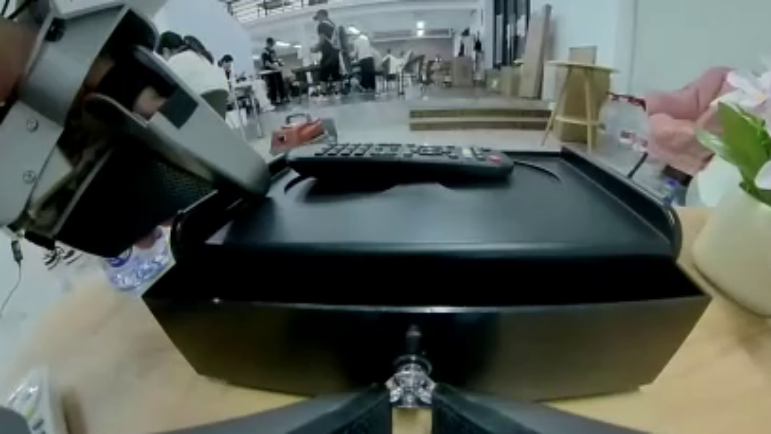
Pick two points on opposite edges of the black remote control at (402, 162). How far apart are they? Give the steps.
Physical size ≈ 14.9 cm
Opposite edges: (286, 162), (512, 162)
Size in the image = 512 - 286 = 226 px
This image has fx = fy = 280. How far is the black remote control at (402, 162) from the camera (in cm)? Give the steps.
Distance = focal length * physical size / size in the image = 280 * 14.9 / 226 = 18.5 cm
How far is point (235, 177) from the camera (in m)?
0.14
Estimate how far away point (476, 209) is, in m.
0.14
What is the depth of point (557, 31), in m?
2.90
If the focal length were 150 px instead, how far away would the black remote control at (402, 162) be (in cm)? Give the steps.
Distance = focal length * physical size / size in the image = 150 * 14.9 / 226 = 9.9 cm
